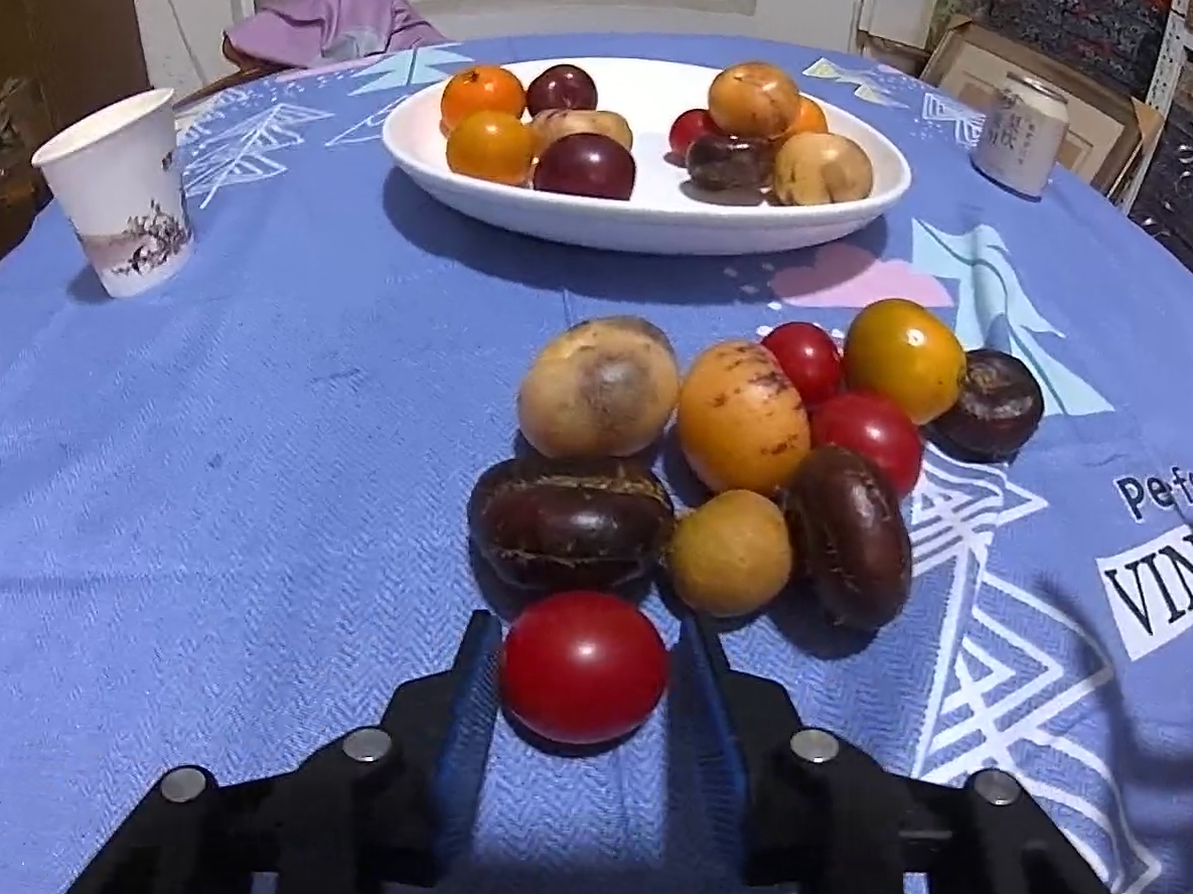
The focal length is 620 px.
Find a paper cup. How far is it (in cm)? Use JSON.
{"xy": [125, 207], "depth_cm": 19.3}
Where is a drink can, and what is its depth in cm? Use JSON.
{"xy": [1022, 131], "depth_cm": 31.4}
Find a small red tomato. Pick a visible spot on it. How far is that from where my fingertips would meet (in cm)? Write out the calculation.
Where the fingertips would meet: pixel (586, 639), depth ≈ 13.1 cm
Small red tomato: pixel (583, 671), depth ≈ 10.4 cm
Forward = object depth - fingertip depth = 10.4 - 13.1 = -2.7 cm
Right of the fingertips ≈ 0.0 cm
Down from the fingertips ≈ -0.1 cm
Total distance = sqrt(forward^2 + right^2 + down^2) = sqrt((-2.7)^2 + 0.0^2 + (-0.1)^2) = 2.7 cm
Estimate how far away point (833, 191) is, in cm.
22.7
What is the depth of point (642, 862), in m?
0.103
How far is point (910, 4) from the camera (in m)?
1.069
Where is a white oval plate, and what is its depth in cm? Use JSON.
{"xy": [648, 220], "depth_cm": 18.6}
